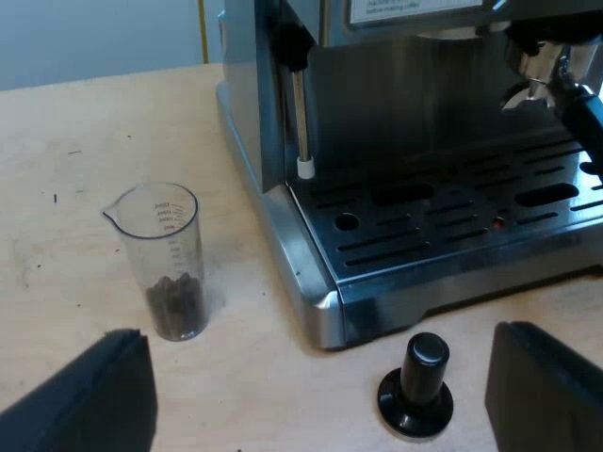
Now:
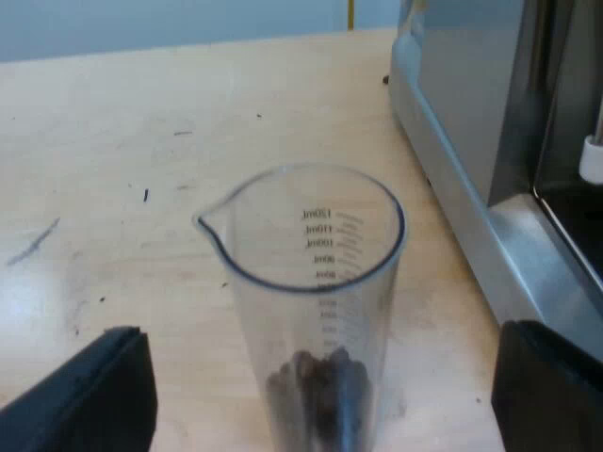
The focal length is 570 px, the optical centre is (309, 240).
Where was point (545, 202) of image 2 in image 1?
[291, 189]
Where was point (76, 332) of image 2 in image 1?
[27, 286]
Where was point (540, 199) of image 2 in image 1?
[289, 187]
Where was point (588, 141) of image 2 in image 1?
[298, 159]
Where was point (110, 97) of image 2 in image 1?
[14, 126]
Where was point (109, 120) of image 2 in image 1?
[17, 144]
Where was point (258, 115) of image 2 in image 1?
[128, 135]
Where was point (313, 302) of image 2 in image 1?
[159, 242]
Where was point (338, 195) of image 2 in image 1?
[171, 195]
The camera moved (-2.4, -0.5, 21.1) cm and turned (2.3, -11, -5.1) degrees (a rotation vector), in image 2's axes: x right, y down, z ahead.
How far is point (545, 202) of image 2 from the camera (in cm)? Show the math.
In image 1: (291, 189)
Lens distortion: small
Corrected for the turn = (291, 189) rotated by (-2.3, 11, 5.1) degrees = (405, 215)
Disparity in x = 405 - 545 = -140 px
Pixels from centre = 405 - 309 = 96 px
Depth = (focal length × move right - pixels from centre × move ahead) / disparity = (570 × (-2.4) - 96 × 21.1) / (-140) = (-1368 - 2025.6) / (-140) = -3393.6 / (-140) = 24.2 cm
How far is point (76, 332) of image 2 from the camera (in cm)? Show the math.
In image 1: (27, 286)
Lens distortion: small
Corrected for the turn = (27, 286) rotated by (-2.3, 11, 5.1) degrees = (148, 286)
Disparity in x = 148 - 76 = 72 px
Pixels from centre = 148 - 309 = -161 px
Depth = (focal length × move right - pixels from centre × move ahead) / disparity = (570 × (-2.4) - (-161) × 21.1) / 72 = (-1368 - (-3397.1)) / 72 = 2029.1 / 72 = 28.2 cm
